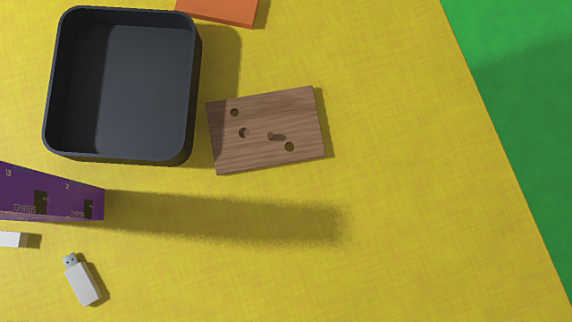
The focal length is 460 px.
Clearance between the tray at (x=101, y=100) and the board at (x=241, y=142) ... 1.0 cm
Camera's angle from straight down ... 9°
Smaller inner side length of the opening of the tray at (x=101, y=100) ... 12.6 cm
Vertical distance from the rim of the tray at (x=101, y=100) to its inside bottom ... 3.3 cm
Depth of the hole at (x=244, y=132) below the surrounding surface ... 0.5 cm
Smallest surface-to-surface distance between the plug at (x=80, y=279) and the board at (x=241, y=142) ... 14.9 cm
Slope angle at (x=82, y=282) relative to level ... 0°
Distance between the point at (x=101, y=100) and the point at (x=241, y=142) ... 14.9 cm
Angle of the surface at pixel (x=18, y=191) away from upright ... 0°
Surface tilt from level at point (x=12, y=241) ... 0°
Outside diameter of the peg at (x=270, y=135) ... 0.6 cm
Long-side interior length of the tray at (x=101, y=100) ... 14.1 cm
